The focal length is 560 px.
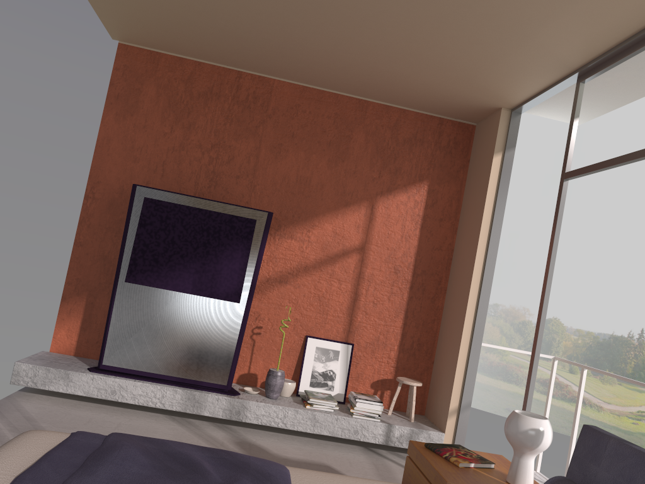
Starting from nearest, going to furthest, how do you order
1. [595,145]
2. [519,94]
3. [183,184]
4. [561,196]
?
[561,196], [519,94], [183,184], [595,145]

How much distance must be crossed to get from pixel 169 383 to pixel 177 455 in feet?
8.47

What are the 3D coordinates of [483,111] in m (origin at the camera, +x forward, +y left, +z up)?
(5.14, -1.48, 1.20)

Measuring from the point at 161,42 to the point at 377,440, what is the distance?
3942mm

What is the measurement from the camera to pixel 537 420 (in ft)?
8.72

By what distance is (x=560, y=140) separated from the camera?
2108 centimetres

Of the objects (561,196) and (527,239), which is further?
(527,239)

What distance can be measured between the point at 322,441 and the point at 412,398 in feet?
2.90

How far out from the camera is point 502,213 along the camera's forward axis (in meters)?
4.89

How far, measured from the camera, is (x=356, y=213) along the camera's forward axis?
535 cm

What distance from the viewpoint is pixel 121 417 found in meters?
4.39

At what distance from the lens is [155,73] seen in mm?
5178

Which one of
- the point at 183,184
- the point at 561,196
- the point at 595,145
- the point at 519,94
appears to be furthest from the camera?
the point at 595,145

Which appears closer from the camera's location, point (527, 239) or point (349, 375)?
point (349, 375)

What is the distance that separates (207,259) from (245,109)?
1.51 meters

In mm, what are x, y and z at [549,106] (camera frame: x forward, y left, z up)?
(4739, -1926, 1146)

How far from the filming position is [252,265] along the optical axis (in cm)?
479

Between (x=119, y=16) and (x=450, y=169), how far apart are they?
3253 millimetres

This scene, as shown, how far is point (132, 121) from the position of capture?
5134 millimetres

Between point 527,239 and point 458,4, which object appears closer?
point 458,4

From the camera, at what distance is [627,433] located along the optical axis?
18465 mm

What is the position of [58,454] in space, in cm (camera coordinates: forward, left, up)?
(197, 93, -75)

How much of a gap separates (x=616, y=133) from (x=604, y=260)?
4628mm
